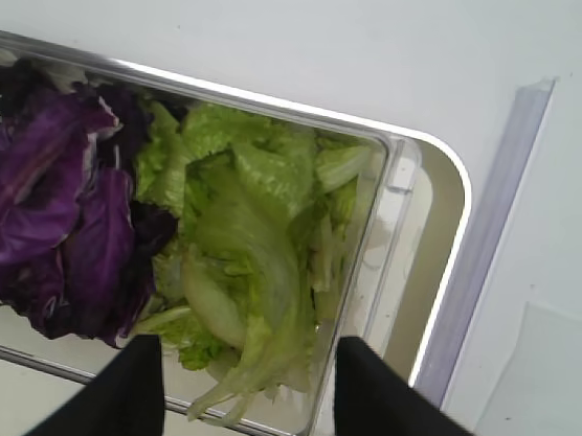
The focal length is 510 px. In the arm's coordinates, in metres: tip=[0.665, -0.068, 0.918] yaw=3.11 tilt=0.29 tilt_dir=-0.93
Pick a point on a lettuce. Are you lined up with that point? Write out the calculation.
Lettuce: at (248, 230)
Where the gripper would land: (289, 278)
Offset right in the picture: about -0.017 m
Offset up in the picture: about 0.021 m
Picture right, in the arm's axes = (cos(yaw), sin(yaw)) = (cos(3.11), sin(3.11)) = (-1.000, 0.032)
Picture up, in the arm's axes = (-sin(yaw), cos(yaw)) = (-0.032, -1.000)
Move = offset right * picture right + offset up * picture up = -0.017 * (-1.000, 0.032) + 0.021 * (-0.032, -1.000) = (0.016, -0.022) m
Target = tip + move = (0.665, -0.068) + (0.016, -0.022) = (0.681, -0.090) m
Length of the move = sqrt(0.016^2 + (-0.022)^2) = 0.027 m
Lined up (within 0.02 m)? 0.027 >= 0.02, so no
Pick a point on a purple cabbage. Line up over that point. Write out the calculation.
Purple cabbage: at (49, 230)
Where the gripper would land: (289, 278)
Offset right in the picture: about -0.113 m
Offset up in the picture: about 0.016 m
Picture right, in the arm's axes = (cos(yaw), sin(yaw)) = (cos(3.11), sin(3.11)) = (-1.000, 0.032)
Picture up, in the arm's axes = (-sin(yaw), cos(yaw)) = (-0.032, -1.000)
Move = offset right * picture right + offset up * picture up = -0.113 * (-1.000, 0.032) + 0.016 * (-0.032, -1.000) = (0.112, -0.020) m
Target = tip + move = (0.665, -0.068) + (0.112, -0.020) = (0.777, -0.088) m
Length of the move = sqrt(0.112^2 + (-0.020)^2) = 0.114 m
Already lined up (within 0.02 m)? 0.114 >= 0.02, so no
